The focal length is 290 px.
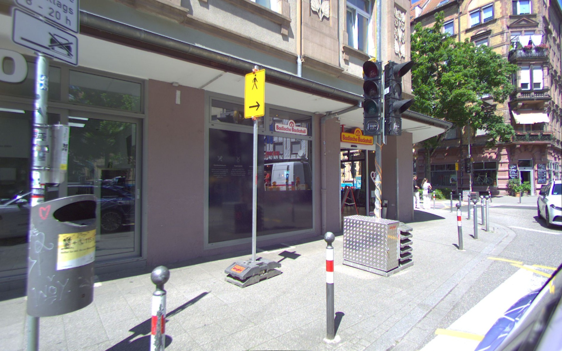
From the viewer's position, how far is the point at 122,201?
4.48 meters

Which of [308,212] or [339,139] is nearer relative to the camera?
[308,212]

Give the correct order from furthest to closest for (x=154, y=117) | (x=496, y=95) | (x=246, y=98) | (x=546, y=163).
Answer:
(x=546, y=163) > (x=496, y=95) > (x=154, y=117) > (x=246, y=98)

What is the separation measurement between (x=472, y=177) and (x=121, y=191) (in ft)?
101

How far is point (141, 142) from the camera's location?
4666mm

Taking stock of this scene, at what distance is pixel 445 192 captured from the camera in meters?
24.5

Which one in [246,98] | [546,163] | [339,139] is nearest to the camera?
[246,98]

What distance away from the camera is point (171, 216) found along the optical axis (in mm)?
4927

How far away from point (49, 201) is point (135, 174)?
517 centimetres

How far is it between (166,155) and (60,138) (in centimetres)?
686

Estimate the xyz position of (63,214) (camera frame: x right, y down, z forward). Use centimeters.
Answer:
(-584, 111, 796)

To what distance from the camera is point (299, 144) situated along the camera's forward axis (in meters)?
7.12

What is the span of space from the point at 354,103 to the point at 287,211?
9.78 feet

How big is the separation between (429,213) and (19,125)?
48.5ft

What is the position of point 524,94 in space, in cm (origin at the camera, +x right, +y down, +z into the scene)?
(2062, -621, 2422)

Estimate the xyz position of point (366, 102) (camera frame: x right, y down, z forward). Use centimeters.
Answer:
(133, -100, 435)

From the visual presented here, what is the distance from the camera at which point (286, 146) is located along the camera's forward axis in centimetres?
744

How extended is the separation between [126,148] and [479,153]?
30819mm

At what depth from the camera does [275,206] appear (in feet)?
20.6

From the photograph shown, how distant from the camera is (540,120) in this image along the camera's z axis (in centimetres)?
2404

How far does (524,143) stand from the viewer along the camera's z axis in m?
25.0

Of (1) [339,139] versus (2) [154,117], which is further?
(1) [339,139]

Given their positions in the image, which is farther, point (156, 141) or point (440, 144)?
point (440, 144)
